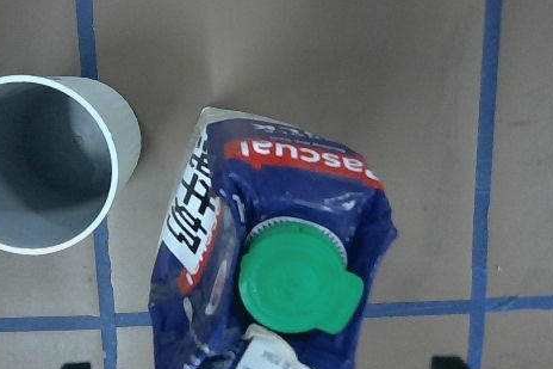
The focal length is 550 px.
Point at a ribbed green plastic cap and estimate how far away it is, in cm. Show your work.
Position in the image: (294, 283)
Opposite edges: (240, 277), (359, 277)
Span in the image = 359 - 240 = 119 px
True span ~ 3.4 cm
Depth = focal length * true span / span in the image = 550 * 3.4 / 119 = 15.7 cm
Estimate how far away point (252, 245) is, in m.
0.161
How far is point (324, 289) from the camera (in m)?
0.158
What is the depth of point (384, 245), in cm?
16.8
